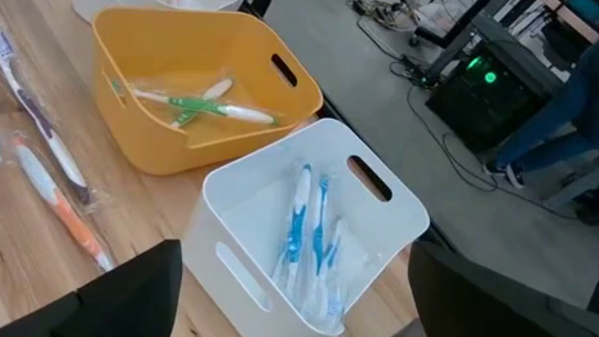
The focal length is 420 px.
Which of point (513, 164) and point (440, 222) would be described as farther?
point (513, 164)

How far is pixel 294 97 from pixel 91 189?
9.03 inches

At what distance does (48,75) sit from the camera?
36.9cm

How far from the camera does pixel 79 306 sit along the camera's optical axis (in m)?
0.064

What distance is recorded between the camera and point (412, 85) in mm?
3067

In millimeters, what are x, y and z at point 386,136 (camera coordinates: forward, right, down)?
(2455, 485, -180)

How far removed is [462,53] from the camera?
3107 mm

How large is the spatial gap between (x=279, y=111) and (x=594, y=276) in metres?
2.912

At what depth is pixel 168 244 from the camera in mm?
98

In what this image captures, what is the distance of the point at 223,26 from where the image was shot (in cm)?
44.9

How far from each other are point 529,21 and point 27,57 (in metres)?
3.397

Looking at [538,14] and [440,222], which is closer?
[440,222]

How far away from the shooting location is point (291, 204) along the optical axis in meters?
0.402

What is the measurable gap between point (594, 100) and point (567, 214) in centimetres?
98.2

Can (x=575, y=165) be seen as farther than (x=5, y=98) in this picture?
Yes

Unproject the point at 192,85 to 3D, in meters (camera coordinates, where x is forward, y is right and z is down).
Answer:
(0.459, -0.119, -0.091)

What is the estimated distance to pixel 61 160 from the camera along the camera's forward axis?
0.315 meters

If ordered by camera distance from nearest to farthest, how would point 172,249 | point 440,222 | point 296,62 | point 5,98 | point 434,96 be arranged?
point 172,249 < point 5,98 < point 296,62 < point 440,222 < point 434,96

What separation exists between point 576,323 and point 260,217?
1.093ft

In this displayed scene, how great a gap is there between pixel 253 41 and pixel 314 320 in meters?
0.317

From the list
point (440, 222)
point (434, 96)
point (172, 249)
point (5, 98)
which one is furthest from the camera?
point (434, 96)

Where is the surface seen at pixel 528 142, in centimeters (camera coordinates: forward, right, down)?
(264.6, 135.4, -15.0)

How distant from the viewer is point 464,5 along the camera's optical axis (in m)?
3.532
